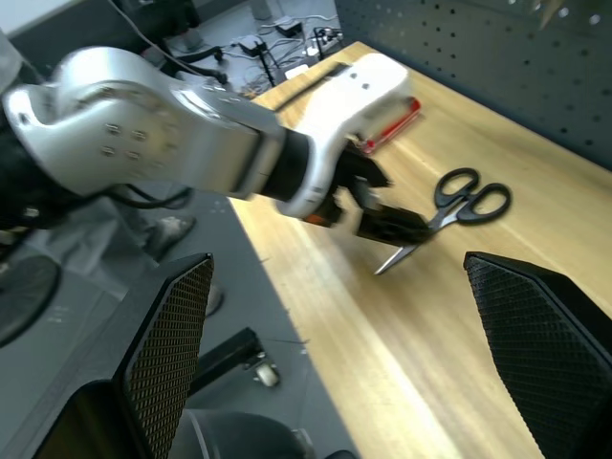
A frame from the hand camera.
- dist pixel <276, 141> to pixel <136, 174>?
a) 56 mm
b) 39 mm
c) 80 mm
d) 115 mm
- c) 80 mm
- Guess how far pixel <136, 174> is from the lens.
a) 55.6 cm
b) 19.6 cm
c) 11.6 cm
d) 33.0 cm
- b) 19.6 cm
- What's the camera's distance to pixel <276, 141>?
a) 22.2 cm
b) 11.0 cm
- a) 22.2 cm
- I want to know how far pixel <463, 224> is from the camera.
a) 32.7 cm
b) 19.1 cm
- a) 32.7 cm
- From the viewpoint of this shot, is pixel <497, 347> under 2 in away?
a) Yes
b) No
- b) No
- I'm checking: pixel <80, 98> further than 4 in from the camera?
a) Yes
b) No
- a) Yes
